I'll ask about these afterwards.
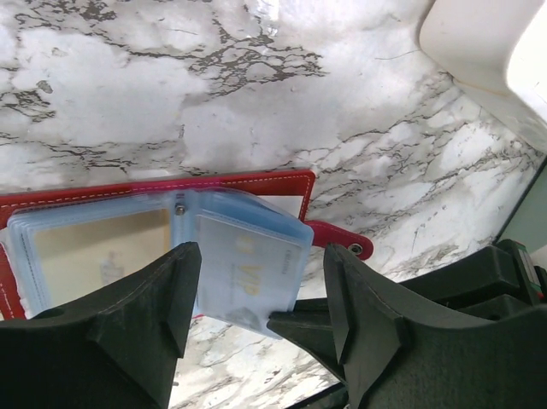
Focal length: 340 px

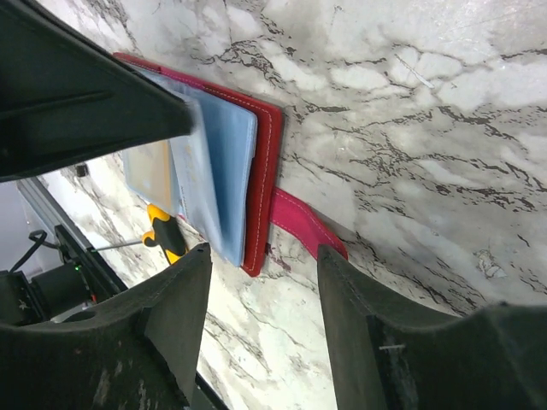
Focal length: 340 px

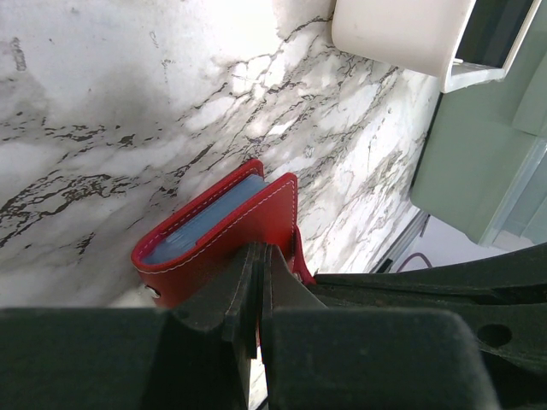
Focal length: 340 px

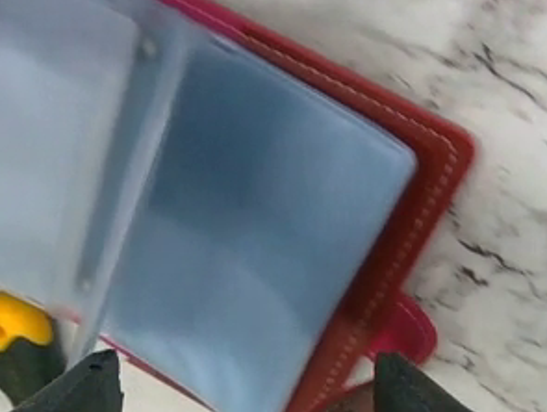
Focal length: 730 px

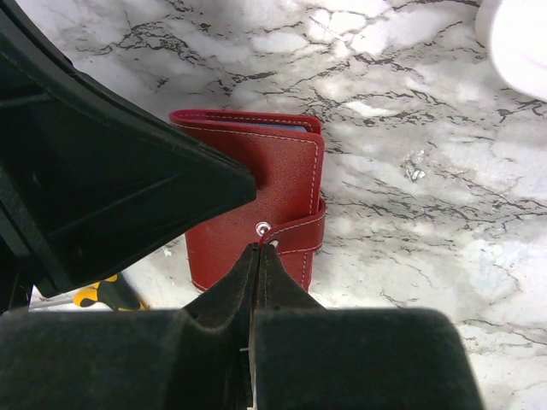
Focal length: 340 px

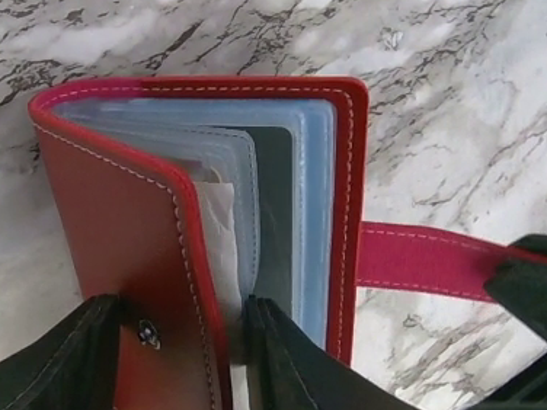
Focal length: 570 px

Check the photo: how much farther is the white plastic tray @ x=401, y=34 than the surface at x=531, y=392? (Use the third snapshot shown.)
By about 1.0 inches.
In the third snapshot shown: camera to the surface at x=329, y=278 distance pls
Looks like 6.1 inches.
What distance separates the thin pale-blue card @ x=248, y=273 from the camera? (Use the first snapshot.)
Somewhere near 7.1 inches.
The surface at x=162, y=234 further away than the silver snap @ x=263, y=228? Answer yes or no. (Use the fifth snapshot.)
No
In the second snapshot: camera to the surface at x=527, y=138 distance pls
Its depth is about 4.0 inches.
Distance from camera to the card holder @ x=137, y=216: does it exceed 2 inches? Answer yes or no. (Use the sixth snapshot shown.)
Yes
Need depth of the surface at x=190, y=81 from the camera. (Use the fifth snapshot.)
Roughly 6.5 inches.
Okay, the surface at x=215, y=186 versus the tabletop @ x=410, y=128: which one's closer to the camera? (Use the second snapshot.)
The closer one is the tabletop @ x=410, y=128.
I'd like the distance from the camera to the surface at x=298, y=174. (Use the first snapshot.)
It's 7.9 inches away.
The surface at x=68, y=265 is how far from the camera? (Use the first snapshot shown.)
6.0 inches or so.
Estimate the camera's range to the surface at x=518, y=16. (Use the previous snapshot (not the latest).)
2.9 inches or so.
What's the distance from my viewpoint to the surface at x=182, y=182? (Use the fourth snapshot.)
It's 7.0 inches away.
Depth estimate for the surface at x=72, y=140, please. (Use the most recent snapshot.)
I'd say 4.9 inches.
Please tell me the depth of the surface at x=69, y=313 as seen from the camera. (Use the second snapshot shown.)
I'd estimate 18.2 inches.
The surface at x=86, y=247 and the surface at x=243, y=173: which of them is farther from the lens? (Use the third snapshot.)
The surface at x=243, y=173 is the more distant one.
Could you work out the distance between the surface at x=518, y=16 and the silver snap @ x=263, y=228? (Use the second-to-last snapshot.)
Approximately 4.9 inches.
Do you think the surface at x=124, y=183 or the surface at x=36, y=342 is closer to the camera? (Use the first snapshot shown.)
Should be the surface at x=36, y=342.
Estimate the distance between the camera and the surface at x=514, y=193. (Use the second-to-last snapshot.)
It's roughly 6.0 inches from the lens.
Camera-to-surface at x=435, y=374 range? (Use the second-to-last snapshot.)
1.1 inches.
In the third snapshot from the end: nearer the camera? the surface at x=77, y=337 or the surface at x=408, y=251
The surface at x=408, y=251, I think.
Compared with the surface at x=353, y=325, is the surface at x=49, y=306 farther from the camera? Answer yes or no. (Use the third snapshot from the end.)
Yes
